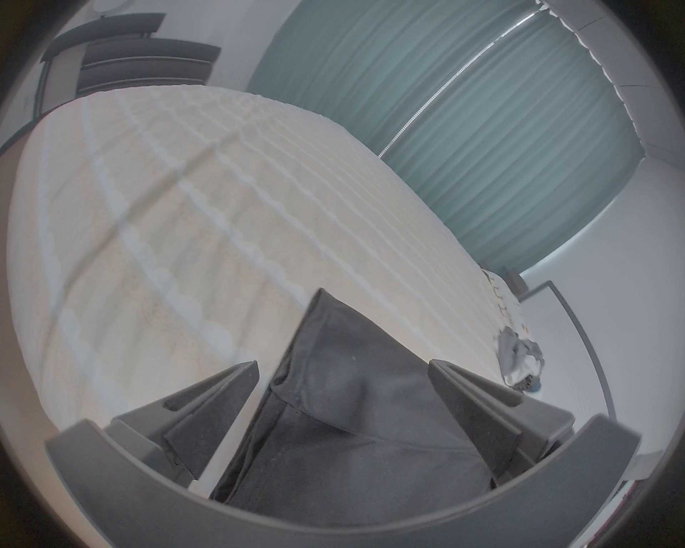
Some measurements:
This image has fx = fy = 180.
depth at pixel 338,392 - 12.2 cm
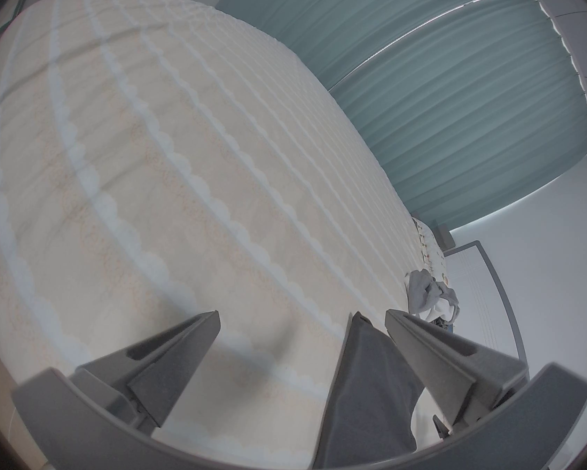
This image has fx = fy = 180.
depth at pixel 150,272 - 10.2 cm
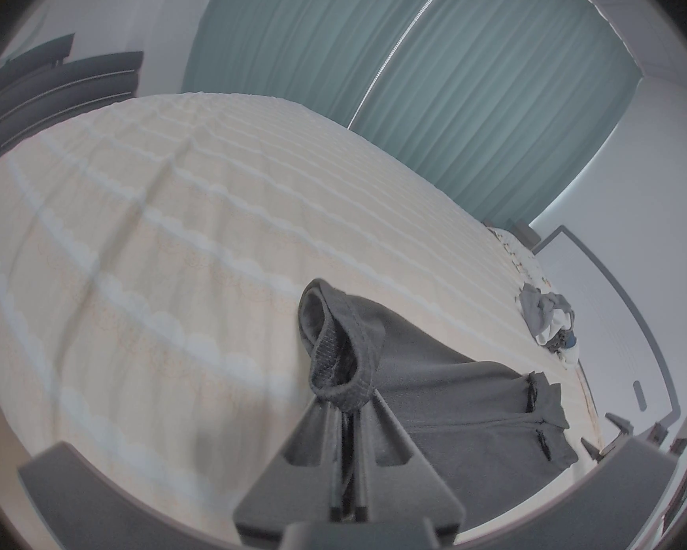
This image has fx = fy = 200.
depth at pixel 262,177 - 26.1 cm
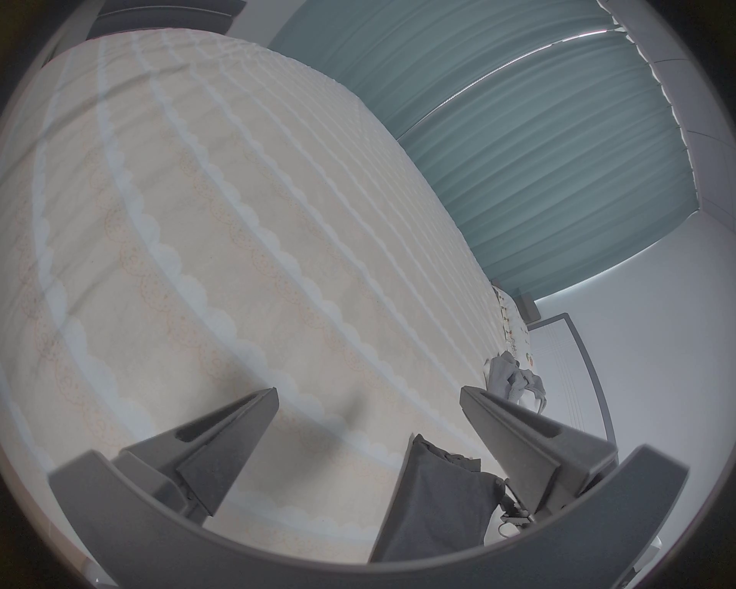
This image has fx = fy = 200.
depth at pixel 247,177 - 16.0 cm
